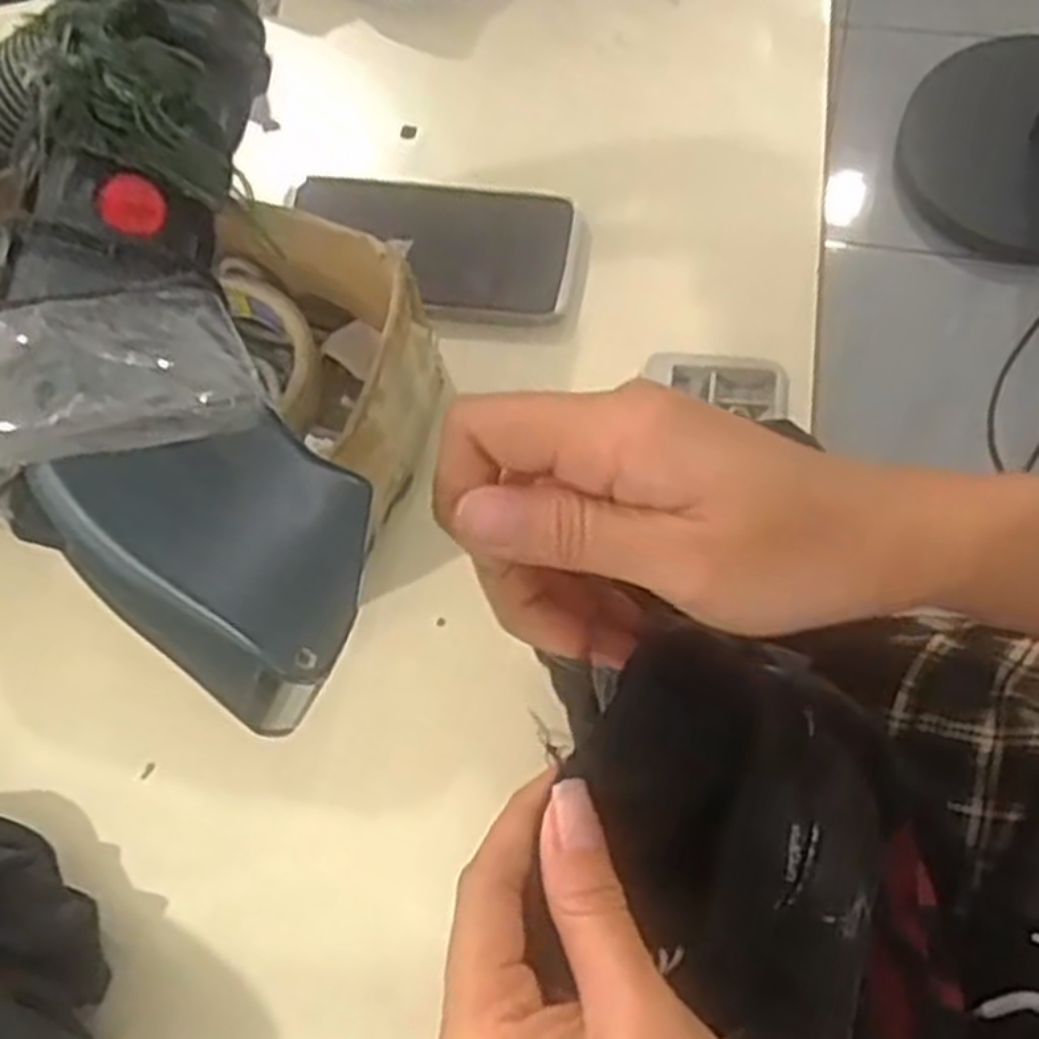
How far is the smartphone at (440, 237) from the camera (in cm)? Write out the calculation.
Opposite edges: (292, 202), (576, 228)
True size across the line of sight ≈ 15.1 cm
Size in pixels = √((576 - 292)² + (228 - 202)²) = 285 px
Focal length ≈ 1060 px
Depth = focal length × true size / size in pixels = 1060 × 15.1 / 285 = 56.2 cm
